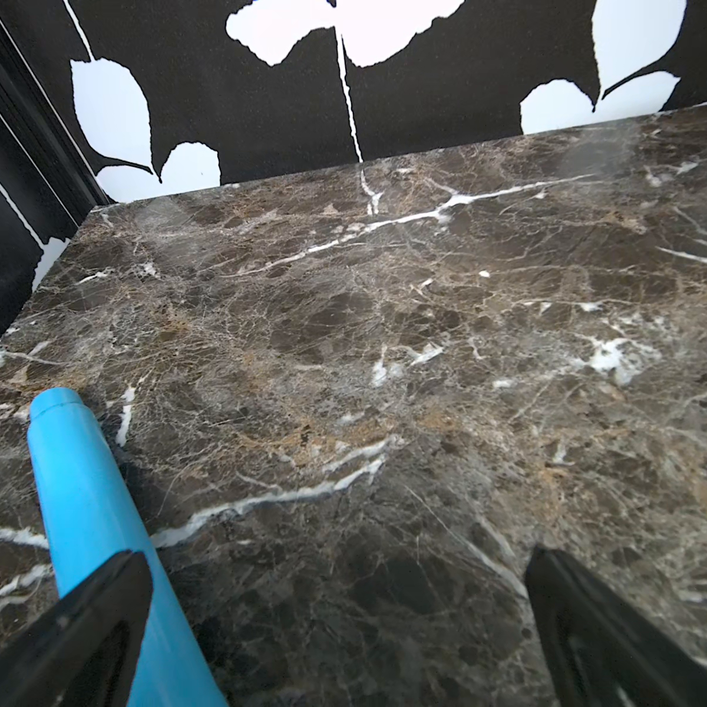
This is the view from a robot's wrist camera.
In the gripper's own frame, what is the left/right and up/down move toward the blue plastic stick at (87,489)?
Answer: left: 4.2 inches, then down: 1.6 inches
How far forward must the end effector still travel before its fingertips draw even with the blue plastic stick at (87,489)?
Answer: 2.5 inches
